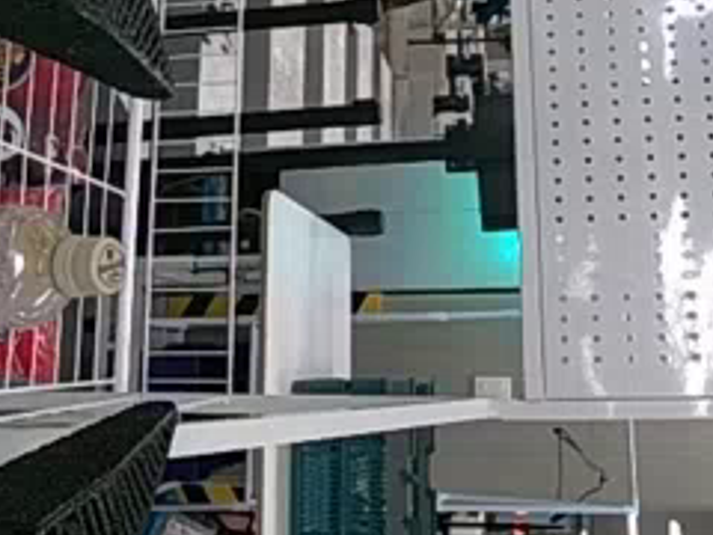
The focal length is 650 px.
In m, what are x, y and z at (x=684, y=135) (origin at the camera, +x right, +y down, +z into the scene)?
(0.256, -0.103, 0.475)

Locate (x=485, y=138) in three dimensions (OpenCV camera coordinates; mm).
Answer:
(295, -293, 1432)

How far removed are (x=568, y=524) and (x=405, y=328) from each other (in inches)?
37.06

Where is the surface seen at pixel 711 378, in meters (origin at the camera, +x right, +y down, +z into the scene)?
(0.258, 0.081, 0.445)

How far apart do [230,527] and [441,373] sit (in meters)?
0.82

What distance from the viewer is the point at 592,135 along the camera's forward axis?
49.1cm

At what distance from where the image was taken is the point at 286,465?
1254 mm

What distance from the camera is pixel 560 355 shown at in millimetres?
472

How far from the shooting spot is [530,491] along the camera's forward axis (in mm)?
1996

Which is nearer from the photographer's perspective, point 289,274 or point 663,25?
point 663,25

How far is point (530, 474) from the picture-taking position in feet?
6.56

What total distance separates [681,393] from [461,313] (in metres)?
1.58

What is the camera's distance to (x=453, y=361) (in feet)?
6.96

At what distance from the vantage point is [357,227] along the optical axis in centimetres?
178.0

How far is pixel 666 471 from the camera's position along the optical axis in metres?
1.93

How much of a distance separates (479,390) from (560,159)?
66.12 inches

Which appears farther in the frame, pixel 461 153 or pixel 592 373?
pixel 461 153

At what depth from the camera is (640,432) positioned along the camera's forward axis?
77.32 inches

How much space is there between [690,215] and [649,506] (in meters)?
1.79

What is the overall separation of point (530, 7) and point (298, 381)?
3.166 feet

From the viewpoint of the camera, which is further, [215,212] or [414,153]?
[215,212]

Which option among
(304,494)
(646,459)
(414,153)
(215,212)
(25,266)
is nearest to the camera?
(25,266)

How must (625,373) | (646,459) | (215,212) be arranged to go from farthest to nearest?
(215,212)
(646,459)
(625,373)
